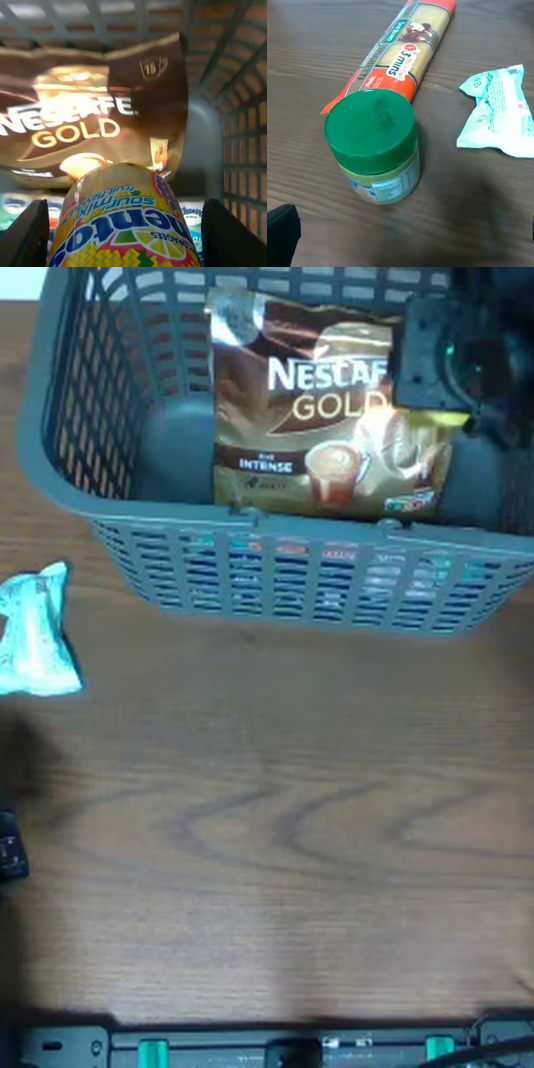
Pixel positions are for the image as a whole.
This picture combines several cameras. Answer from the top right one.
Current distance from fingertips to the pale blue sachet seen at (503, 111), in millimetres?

164 millimetres

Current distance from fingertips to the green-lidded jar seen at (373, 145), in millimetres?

74 millimetres

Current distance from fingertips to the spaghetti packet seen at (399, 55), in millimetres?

250 millimetres

